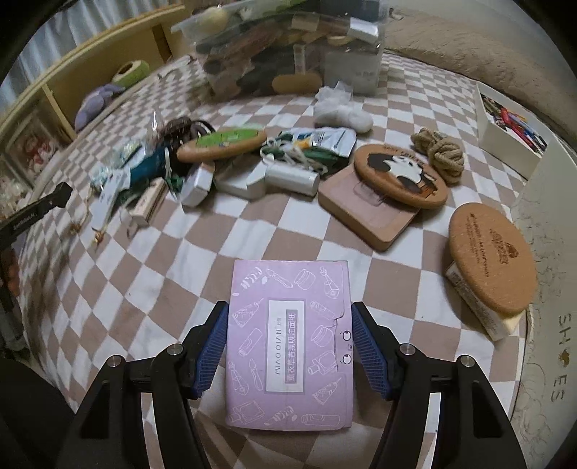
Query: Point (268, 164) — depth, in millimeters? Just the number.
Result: 193
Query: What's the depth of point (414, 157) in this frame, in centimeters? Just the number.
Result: 19.9
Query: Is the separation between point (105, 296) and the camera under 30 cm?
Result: yes
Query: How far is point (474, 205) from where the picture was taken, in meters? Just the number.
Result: 0.133
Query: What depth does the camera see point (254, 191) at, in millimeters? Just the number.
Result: 195
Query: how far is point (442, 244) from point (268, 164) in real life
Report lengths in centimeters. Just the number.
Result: 16.7
